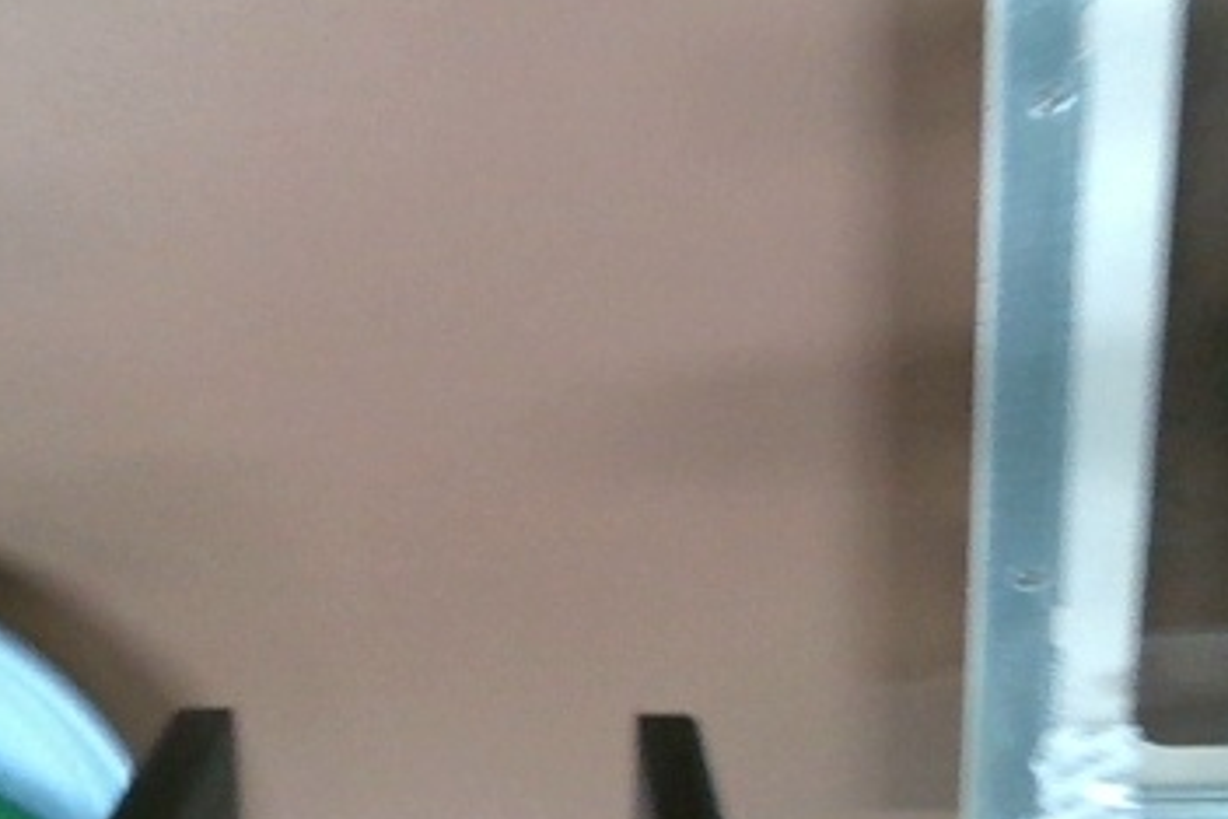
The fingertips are 8.2 inches off the tabletop.
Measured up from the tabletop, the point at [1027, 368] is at 1.4 inches.
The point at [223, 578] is 0.0 inches above the tabletop.
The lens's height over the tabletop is 13.4 inches.
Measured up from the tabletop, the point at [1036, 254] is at 1.4 inches.
